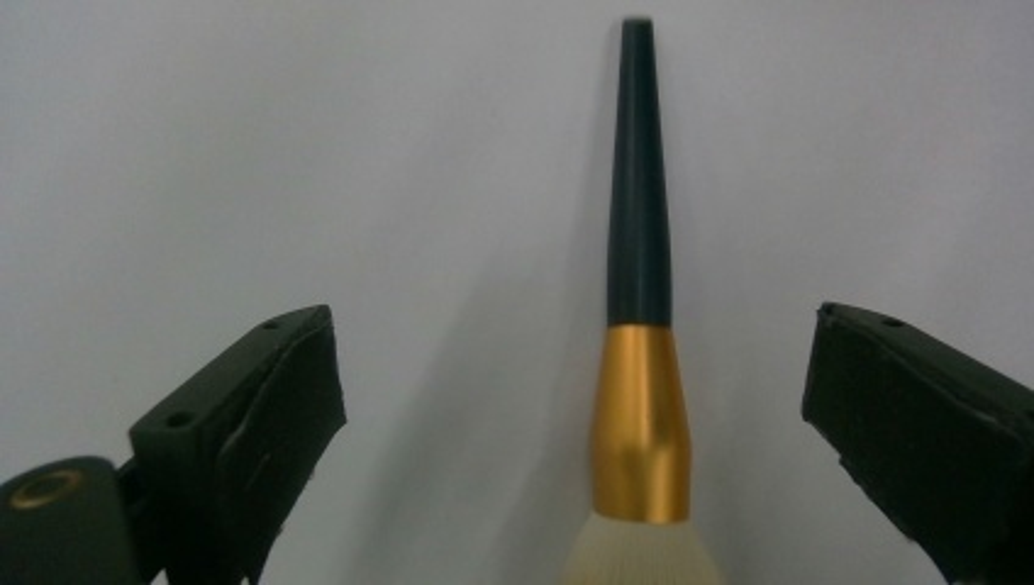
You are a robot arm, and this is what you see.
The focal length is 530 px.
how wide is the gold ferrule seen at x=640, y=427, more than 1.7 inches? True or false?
False.

